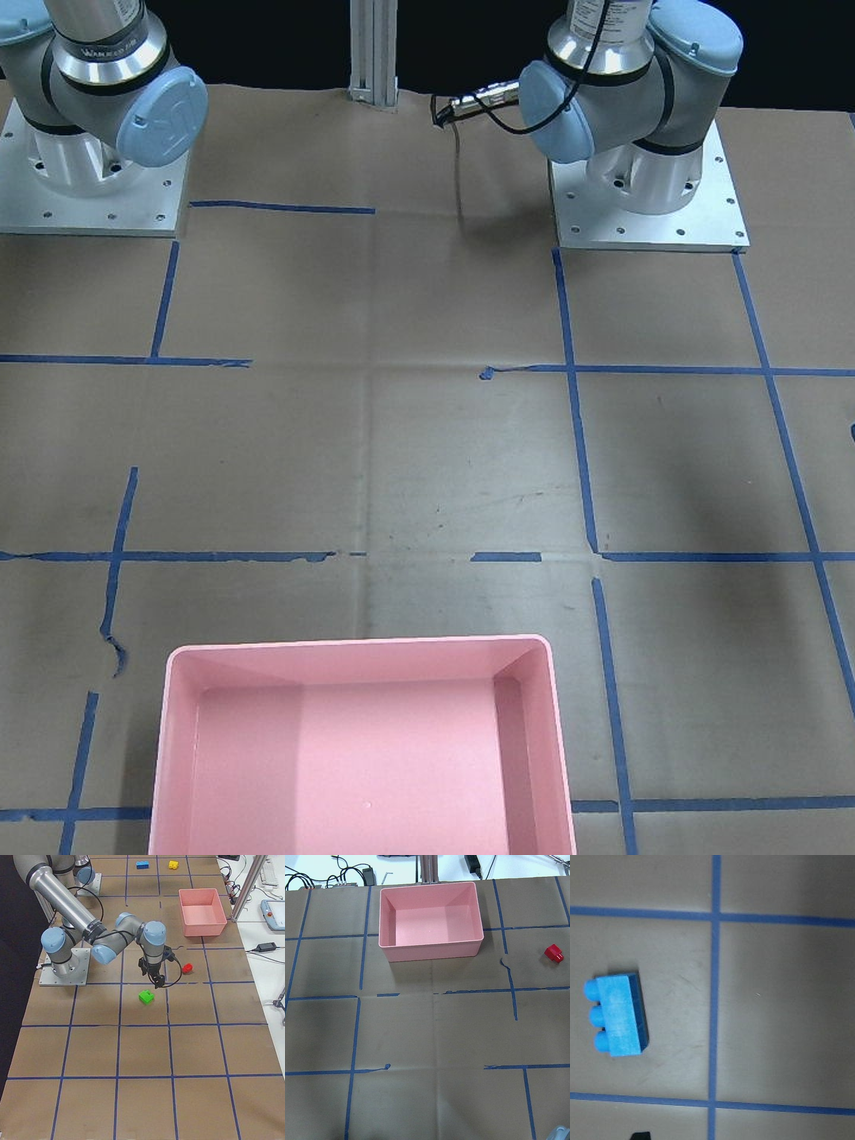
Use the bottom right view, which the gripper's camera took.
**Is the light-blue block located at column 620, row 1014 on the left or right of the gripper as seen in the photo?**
Left

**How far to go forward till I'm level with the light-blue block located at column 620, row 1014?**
0.249 meters

